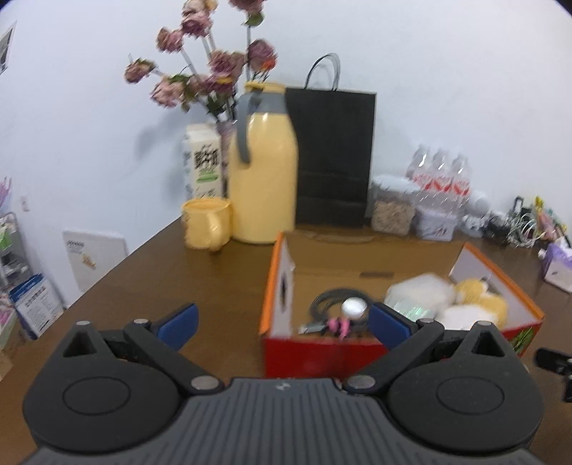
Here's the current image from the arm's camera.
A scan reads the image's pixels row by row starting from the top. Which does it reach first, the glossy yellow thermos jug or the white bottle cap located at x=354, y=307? the glossy yellow thermos jug
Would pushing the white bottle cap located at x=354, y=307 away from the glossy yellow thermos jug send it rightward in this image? yes
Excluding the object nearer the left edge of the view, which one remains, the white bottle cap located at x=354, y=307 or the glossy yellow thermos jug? the white bottle cap
